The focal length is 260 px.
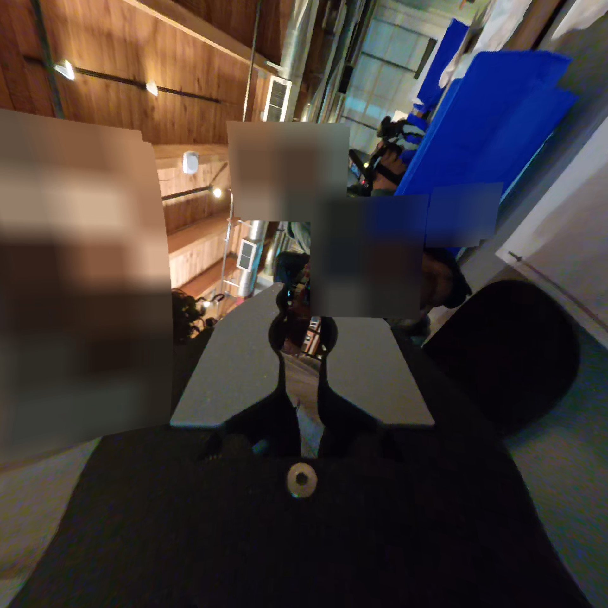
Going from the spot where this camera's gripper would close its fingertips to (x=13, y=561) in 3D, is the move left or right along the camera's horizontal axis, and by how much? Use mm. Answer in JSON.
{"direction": "left", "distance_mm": 181}

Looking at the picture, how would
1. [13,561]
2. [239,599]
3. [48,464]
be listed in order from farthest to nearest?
[48,464] > [13,561] > [239,599]

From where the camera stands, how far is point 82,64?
2112 mm

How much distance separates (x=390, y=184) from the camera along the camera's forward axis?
71.7 centimetres

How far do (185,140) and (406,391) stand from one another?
4.453 meters

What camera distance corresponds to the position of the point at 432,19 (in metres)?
4.907

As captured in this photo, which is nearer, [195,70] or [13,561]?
[13,561]

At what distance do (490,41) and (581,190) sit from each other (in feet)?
1.779

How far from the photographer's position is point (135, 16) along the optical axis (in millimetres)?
2335

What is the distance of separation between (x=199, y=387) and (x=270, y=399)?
0.021 m

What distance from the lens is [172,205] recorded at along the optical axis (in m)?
3.809

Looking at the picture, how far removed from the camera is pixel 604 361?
0.435ft

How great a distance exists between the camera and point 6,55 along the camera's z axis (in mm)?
1688

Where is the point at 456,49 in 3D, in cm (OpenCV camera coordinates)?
(66.2, -110.5, 110.7)

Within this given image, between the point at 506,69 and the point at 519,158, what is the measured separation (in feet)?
0.270

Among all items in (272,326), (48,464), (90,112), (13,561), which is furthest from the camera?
(90,112)

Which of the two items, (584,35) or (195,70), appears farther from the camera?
(195,70)

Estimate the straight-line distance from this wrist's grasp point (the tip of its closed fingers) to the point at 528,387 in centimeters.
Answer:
15.2

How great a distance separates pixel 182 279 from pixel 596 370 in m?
5.169

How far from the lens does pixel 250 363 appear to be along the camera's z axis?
0.260 feet

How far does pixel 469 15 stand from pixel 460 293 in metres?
7.457

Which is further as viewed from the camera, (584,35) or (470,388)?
(584,35)

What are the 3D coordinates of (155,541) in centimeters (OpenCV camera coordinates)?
(-2.4, 3.9, 4.2)

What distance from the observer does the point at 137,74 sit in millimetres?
2564

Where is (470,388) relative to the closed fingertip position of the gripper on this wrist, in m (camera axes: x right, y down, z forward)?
(0.132, 0.076, 0.057)

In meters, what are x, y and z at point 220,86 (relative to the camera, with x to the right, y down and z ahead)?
(-1.212, -3.141, 3.691)

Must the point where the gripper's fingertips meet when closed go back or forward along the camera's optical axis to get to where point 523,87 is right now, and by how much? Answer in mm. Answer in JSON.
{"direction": "forward", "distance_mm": 93}
